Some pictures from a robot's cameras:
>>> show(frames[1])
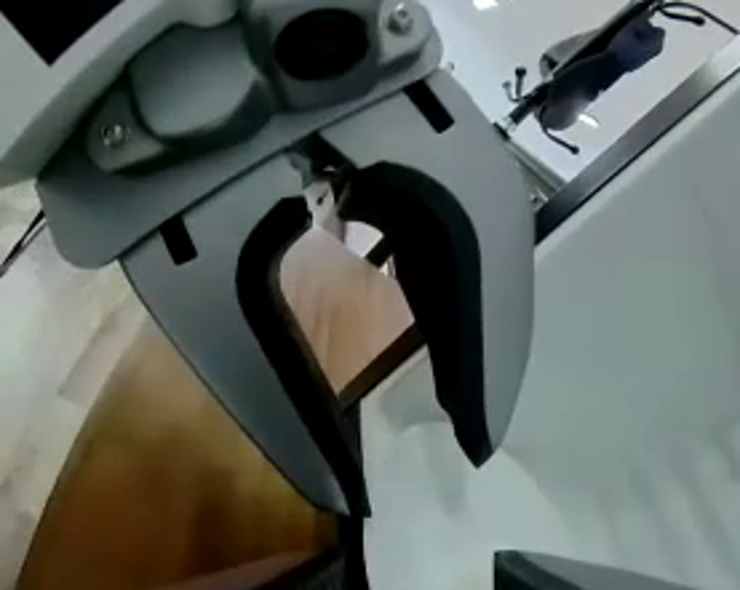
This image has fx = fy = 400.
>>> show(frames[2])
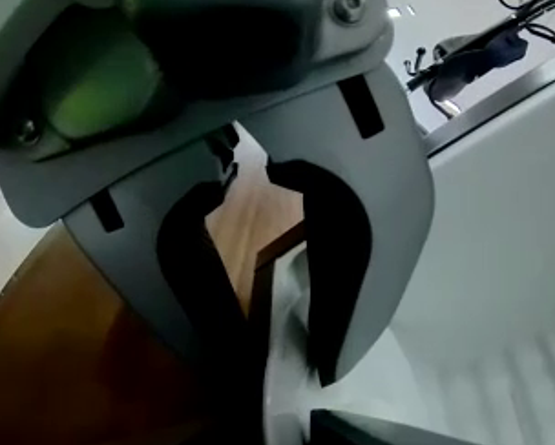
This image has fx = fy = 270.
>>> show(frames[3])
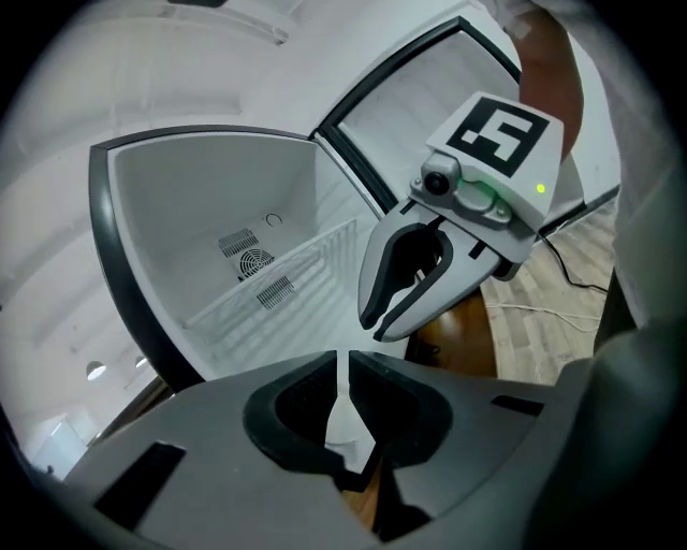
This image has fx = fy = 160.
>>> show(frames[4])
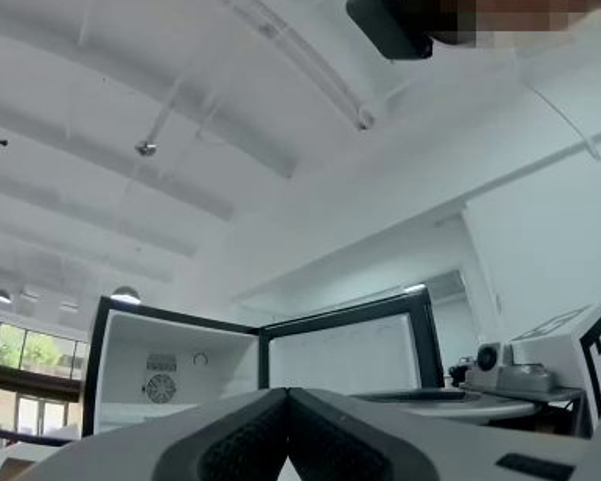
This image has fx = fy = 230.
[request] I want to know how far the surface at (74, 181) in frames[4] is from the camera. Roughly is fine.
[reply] The surface at (74, 181) in frames[4] sits about 304 cm away.
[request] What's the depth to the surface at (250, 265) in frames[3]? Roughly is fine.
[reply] I'd say 34 cm.
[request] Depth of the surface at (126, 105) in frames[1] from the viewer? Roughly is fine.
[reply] About 10 cm.
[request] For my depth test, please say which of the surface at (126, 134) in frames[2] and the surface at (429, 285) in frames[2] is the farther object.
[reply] the surface at (429, 285) in frames[2]
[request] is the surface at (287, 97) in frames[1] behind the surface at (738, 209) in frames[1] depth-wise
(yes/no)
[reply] No
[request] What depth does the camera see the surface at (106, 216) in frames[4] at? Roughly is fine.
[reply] Roughly 378 cm.
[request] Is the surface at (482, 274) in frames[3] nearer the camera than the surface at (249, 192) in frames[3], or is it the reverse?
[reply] The surface at (482, 274) in frames[3] is in front.
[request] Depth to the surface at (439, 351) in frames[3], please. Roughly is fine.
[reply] It's 25 cm away.
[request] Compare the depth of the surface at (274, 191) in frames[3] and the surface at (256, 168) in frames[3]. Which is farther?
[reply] That's the surface at (274, 191) in frames[3].
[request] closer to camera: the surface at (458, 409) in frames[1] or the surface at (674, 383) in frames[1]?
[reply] Going with the surface at (458, 409) in frames[1].
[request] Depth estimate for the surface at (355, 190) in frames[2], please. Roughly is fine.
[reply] I'd estimate 9 cm.
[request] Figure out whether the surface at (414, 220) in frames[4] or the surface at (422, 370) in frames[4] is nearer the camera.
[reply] The surface at (422, 370) in frames[4], it seems.
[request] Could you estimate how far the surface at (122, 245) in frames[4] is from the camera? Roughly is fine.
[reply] Looks like 439 cm.
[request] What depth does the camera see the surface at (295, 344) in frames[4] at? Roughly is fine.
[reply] Somewhere near 68 cm.
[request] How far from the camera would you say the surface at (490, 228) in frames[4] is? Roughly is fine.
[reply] 212 cm or so.
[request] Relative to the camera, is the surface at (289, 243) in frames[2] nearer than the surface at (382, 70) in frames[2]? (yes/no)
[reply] No
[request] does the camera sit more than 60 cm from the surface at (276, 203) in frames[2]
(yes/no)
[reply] No
